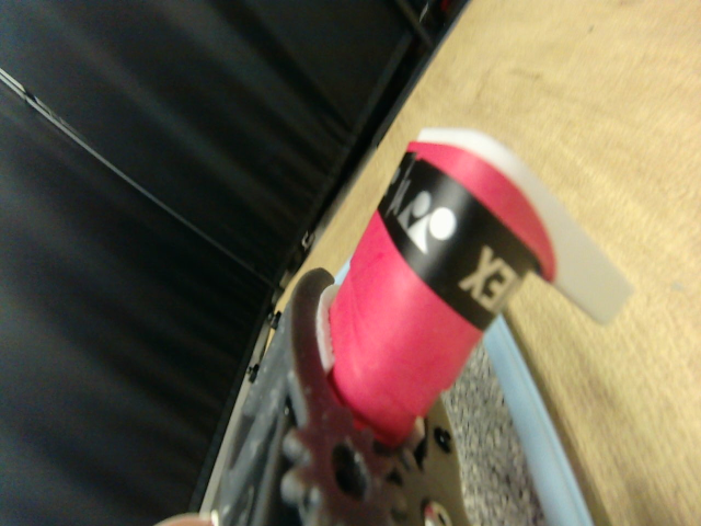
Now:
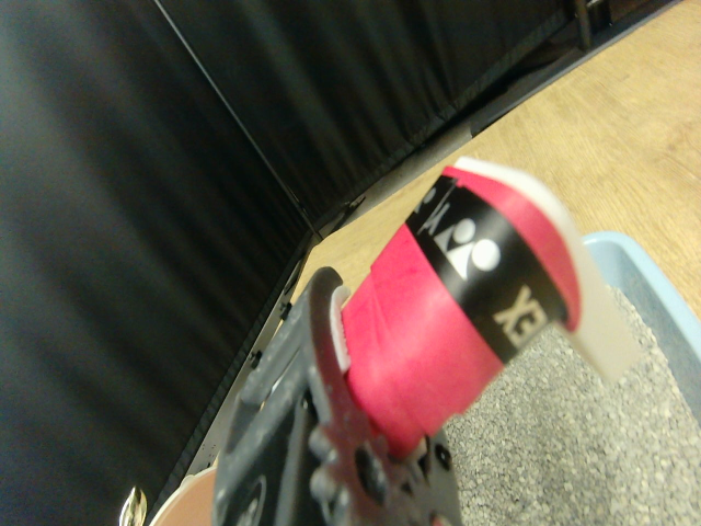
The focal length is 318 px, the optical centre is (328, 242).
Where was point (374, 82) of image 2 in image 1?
[280, 139]
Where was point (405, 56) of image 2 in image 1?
[295, 110]
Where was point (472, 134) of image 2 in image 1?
[375, 149]
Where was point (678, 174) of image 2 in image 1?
[485, 114]
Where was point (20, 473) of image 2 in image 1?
out of view
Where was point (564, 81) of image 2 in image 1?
[421, 82]
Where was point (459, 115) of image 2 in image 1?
[363, 138]
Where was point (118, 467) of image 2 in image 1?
out of view
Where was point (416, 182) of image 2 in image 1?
[344, 205]
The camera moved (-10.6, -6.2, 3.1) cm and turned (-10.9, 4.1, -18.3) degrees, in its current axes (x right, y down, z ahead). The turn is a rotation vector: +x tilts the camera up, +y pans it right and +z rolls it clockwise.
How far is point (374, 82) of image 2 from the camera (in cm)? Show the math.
Same point in image 1: (280, 139)
Lens distortion: small
With the camera's turn undone = (280, 139) rotated by (10.9, -4.1, 18.3) degrees = (300, 51)
Disparity in x = 300 - 374 = -74 px
Pixels from centre = 300 - 328 = -28 px
Depth = (focal length * move right - pixels from centre * move ahead) / disparity = (318 * (-10.6) - (-28) * 3.1) / (-74) = (-3370.8 - (-86.8)) / (-74) = -3284 / (-74) = 44.4 cm
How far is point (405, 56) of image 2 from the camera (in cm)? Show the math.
Same point in image 1: (295, 110)
Lens distortion: small
With the camera's turn undone = (295, 110) rotated by (10.9, -4.1, 18.3) degrees = (326, 24)
Disparity in x = 326 - 405 = -79 px
Pixels from centre = 326 - 328 = -2 px
Depth = (focal length * move right - pixels from centre * move ahead) / disparity = (318 * (-10.6) - (-2) * 3.1) / (-79) = (-3370.8 - (-6.2)) / (-79) = -3364.6 / (-79) = 42.6 cm
